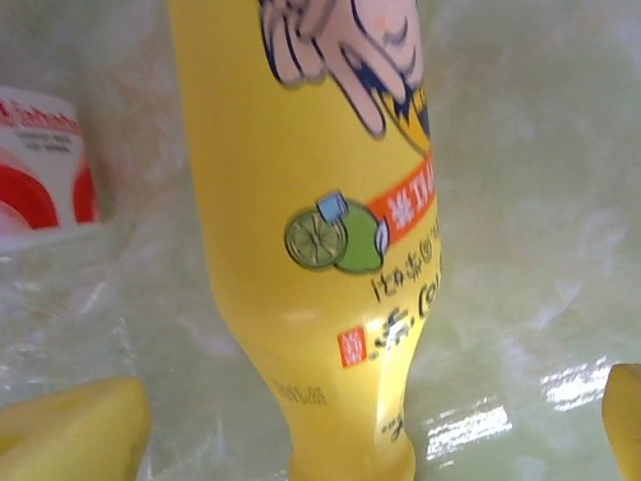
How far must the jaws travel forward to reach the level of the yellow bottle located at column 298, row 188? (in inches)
1.3in more.
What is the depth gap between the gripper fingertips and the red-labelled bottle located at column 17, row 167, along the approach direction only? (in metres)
0.071m along the approach axis.
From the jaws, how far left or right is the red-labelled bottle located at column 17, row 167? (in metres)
From here, 0.108m left.
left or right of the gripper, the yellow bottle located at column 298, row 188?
For the yellow bottle located at column 298, row 188, it's left.
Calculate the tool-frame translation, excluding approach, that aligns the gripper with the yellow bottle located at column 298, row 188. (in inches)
Shift 0.7in left and 1.1in up.
